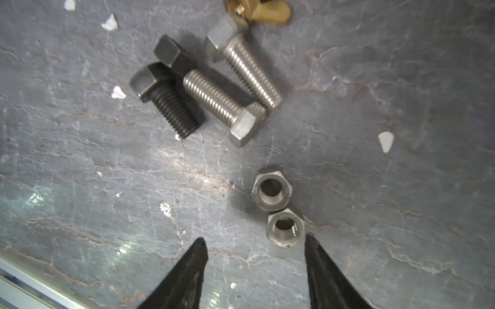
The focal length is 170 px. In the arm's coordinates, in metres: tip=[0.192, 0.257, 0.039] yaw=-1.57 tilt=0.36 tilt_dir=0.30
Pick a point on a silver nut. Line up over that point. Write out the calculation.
Silver nut: at (285, 231)
Spot straight below the gripper: (262, 220)
Error right in the image ≈ 0.016 m
Error up in the image ≈ -0.005 m
Image right, in the arm's axes = (cos(yaw), sin(yaw)) = (cos(-1.57), sin(-1.57)) = (0.001, -1.000)
Image up, in the arm's axes = (-sin(yaw), cos(yaw)) = (1.000, 0.001)
Move = error right × image right + error up × image up = 0.016 × (0.001, -1.000) + (-0.005) × (1.000, 0.001) = (-0.005, -0.016) m
Goal = tip + move = (0.192, 0.257) + (-0.005, -0.016) = (0.187, 0.241) m
Length of the move = √((-0.005)² + (-0.016)²) = 0.017 m
Lined up already (within 0.02 m)? 0.017 < 0.02, so yes
